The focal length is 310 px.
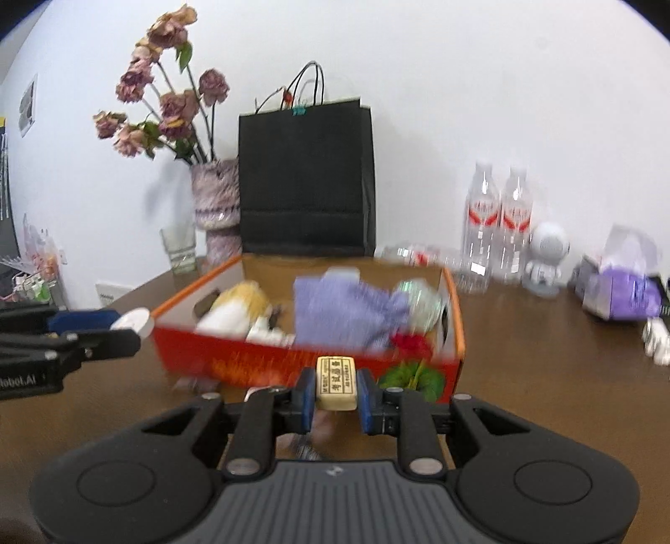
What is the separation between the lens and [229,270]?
47.0 cm

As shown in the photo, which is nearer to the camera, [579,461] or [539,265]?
[579,461]

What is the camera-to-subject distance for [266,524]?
40 millimetres

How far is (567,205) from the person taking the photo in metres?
0.471

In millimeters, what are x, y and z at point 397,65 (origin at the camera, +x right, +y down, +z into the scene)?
(122, -461, 472)

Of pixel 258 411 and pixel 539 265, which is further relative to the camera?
pixel 539 265

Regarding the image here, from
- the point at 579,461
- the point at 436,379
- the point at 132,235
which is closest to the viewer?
the point at 579,461

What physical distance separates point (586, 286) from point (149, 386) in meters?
0.717

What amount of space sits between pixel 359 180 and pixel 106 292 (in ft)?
3.948

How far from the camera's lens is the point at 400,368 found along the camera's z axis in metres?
0.247

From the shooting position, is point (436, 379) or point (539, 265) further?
point (539, 265)

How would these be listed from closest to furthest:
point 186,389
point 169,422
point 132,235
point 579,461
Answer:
point 579,461
point 169,422
point 186,389
point 132,235

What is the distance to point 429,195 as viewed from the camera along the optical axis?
0.571m

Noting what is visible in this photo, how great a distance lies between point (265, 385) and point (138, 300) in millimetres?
414

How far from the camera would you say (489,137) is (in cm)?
47.8

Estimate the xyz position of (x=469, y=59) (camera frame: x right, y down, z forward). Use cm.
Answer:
(25.7, -46.4, 41.8)

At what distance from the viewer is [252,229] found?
1.945 feet

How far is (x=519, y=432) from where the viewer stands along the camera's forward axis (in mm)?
67

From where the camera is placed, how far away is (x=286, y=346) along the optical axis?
0.872 feet

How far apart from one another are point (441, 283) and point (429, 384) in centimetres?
20.4

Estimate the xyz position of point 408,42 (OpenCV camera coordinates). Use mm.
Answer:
(145, -509, 439)

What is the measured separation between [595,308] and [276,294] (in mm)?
553

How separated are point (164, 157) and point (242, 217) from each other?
41.5cm
